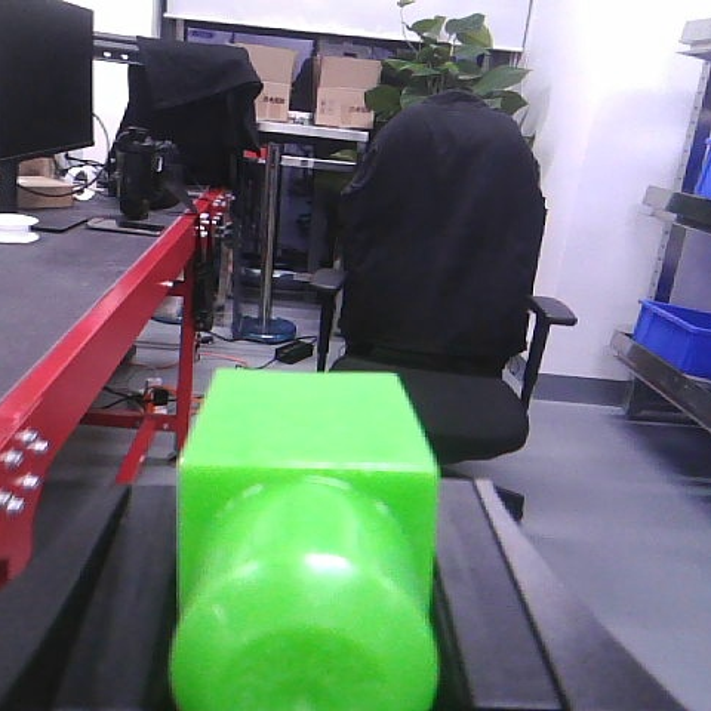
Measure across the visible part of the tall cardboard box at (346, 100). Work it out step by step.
Physical size ≈ 26.8 cm
Edges: (344, 126), (350, 58)
Size in the image = sqrt((350 - 344)^2 + (126 - 58)^2) = 68 px
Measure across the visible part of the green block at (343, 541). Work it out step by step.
Physical size ≈ 3.0 cm
Edges: (179, 540), (434, 542)
Size in the image = sqrt((434 - 179)^2 + (542 - 540)^2) = 255 px
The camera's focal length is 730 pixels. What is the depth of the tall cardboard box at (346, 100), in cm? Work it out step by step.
Depth = focal length * physical size / size in the image = 730 * 26.8 / 68 = 287.7 cm
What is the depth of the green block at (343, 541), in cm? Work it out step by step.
Depth = focal length * physical size / size in the image = 730 * 3.0 / 255 = 8.6 cm
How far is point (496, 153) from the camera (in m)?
2.028
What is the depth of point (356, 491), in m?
0.086
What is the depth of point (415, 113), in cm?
205.3
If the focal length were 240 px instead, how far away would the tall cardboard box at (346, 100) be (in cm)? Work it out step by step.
Depth = focal length * physical size / size in the image = 240 * 26.8 / 68 = 94.6 cm
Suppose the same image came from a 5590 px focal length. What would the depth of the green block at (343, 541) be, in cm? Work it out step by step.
Depth = focal length * physical size / size in the image = 5590 * 3.0 / 255 = 65.8 cm
